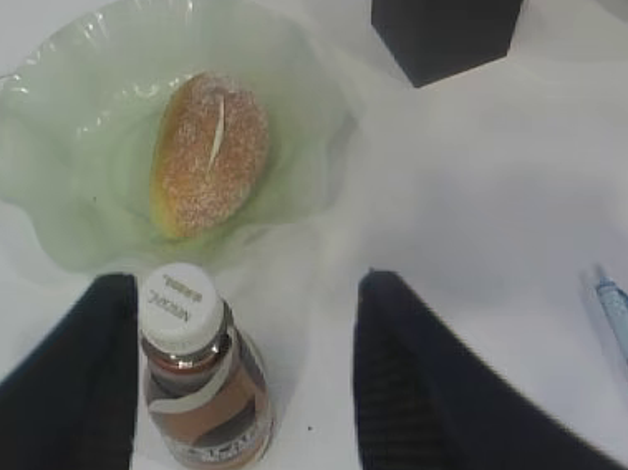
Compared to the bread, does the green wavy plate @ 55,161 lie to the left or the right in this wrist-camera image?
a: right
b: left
b
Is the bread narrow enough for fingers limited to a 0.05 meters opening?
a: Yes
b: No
b
